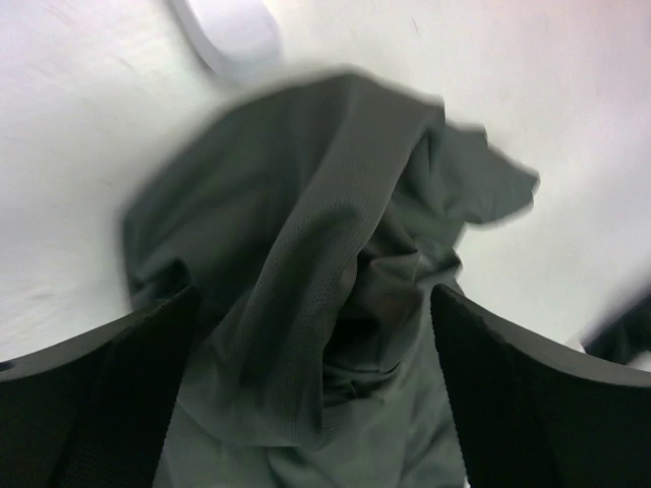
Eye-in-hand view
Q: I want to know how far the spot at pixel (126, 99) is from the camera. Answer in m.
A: Around 0.172 m.
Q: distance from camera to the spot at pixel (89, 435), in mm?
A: That's 83 mm.
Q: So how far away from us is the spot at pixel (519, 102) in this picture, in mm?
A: I'd say 264 mm.
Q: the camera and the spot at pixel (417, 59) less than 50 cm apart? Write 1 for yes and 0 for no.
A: 1
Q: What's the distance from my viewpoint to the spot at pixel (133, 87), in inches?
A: Looks like 6.7 in.
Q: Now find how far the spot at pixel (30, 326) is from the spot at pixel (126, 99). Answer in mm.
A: Around 114 mm.
